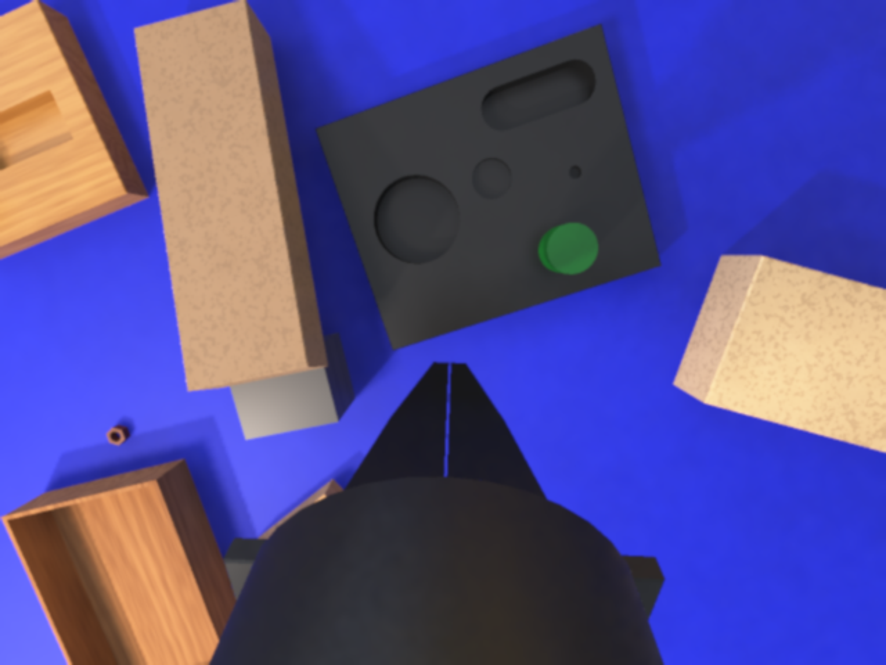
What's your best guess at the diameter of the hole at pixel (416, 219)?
43 mm
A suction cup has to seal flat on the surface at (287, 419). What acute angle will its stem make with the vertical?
0 deg
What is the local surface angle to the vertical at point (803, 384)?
90 deg
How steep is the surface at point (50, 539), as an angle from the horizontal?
90 deg
